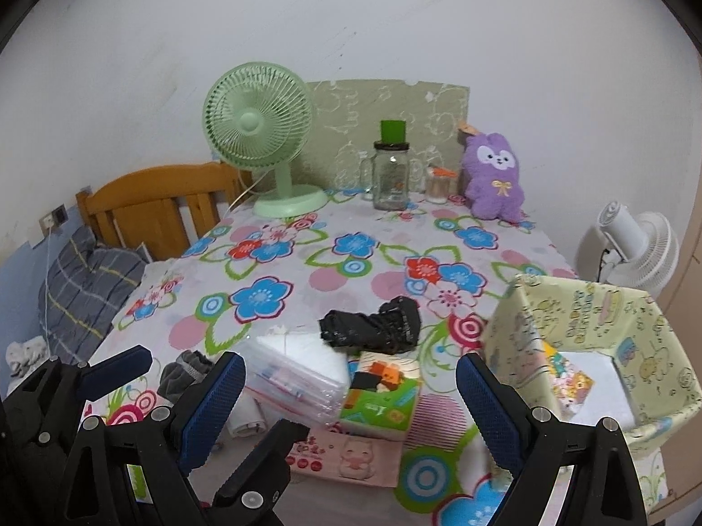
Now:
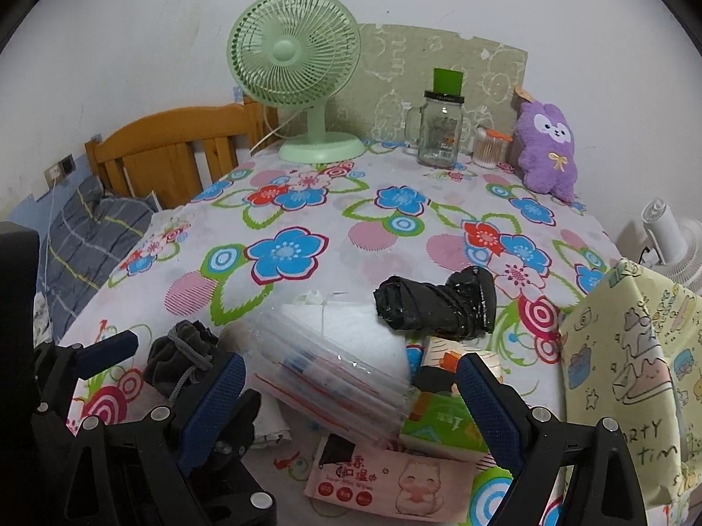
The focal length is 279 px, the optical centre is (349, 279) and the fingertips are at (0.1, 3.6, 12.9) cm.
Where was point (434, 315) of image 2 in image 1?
[360, 335]
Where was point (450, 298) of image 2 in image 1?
[377, 323]
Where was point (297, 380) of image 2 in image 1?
[267, 384]
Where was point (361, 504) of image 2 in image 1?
[314, 470]
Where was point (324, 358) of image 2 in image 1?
[286, 369]
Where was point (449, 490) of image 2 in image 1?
[380, 461]
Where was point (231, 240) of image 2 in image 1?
[217, 290]
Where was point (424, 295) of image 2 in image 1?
[354, 322]
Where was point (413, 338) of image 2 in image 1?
[355, 355]
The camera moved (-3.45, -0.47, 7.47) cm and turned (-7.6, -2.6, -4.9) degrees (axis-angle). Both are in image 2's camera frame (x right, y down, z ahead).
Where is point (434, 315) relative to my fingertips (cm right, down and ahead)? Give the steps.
Match in image 1: (360, 335)
Lens distortion: small
Corrected for the turn = (360, 335) rotated by (7.6, 2.6, 4.9) degrees = (369, 299)
Shift in x = 369 - 434 = -65 px
Pixels from centre = 369 - 349 = 20 px
Depth = (focal length × move right - pixels from centre × move ahead) / shift = (279 × (-3.45) - 20 × 7.47) / (-65) = (-962.55 - 149.4) / (-65) = -1111.95 / (-65) = 17.1 cm
Right of the camera ≈ 5.4 cm
Down from the camera ≈ 2.3 cm
Offset = (right, down, depth) - fingertips = (5.4, 2.3, 17.1) - (0.1, 3.6, 12.9) = (5.3, -1.3, 4.2) cm
Between the fingers? no
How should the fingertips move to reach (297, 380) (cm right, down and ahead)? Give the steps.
Match in image 1: (267, 384)
Lens distortion: too large to triangulate
Estimated depth ≈ 14.1 cm
Right of the camera ≈ -2.8 cm
Down from the camera ≈ 5.4 cm
Offset = (right, down, depth) - fingertips = (-2.8, 5.4, 14.1) - (0.1, 3.6, 12.9) = (-2.9, 1.8, 1.2) cm
Between the fingers? no
